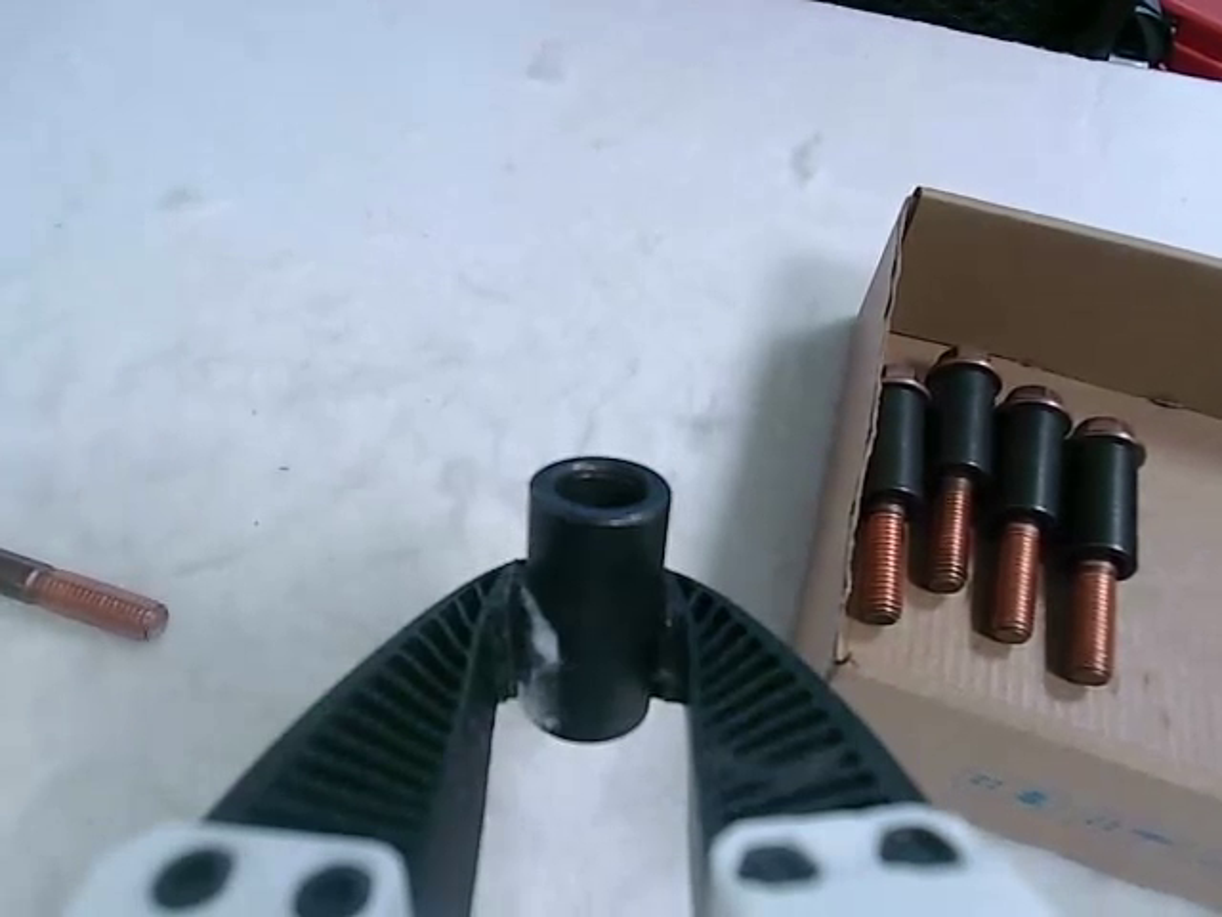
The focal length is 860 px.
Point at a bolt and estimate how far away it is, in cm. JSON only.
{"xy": [1104, 457], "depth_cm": 22.5}
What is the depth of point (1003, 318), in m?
0.252
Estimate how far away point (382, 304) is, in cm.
26.5
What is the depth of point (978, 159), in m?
0.330
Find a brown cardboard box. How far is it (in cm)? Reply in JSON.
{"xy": [1096, 774], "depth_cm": 15.3}
